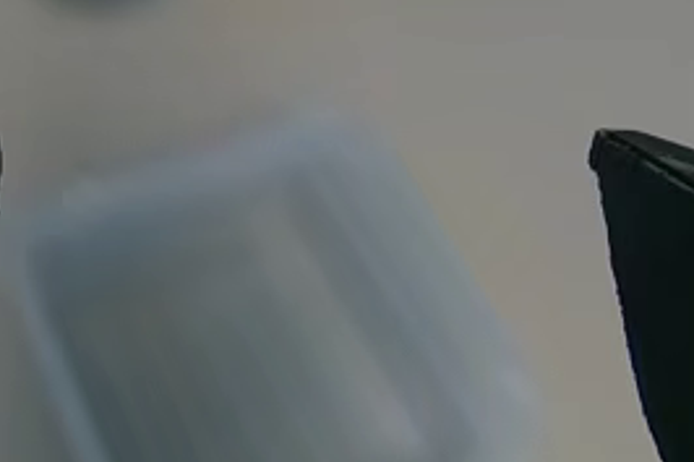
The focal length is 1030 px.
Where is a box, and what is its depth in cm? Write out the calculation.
Location: (270, 332)
Edge pixels: (61, 429), (468, 274)
Apparent size = √((468 - 61)² + (429 - 274)²) = 436 px
True size ≈ 12.6 cm
Distance from the camera = focal length · true size / apparent size = 1030 · 12.6 / 436 = 29.8 cm
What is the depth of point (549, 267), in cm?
31.2
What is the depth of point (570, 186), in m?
0.335
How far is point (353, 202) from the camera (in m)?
0.321
